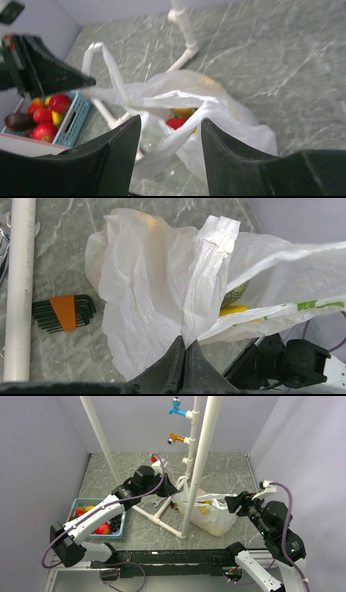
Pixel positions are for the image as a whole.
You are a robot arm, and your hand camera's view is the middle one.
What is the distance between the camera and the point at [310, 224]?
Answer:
approx. 59 centimetres
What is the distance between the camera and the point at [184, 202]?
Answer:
approx. 52 centimetres
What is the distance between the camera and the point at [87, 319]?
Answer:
approx. 37 centimetres
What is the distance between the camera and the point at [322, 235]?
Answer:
approx. 58 centimetres
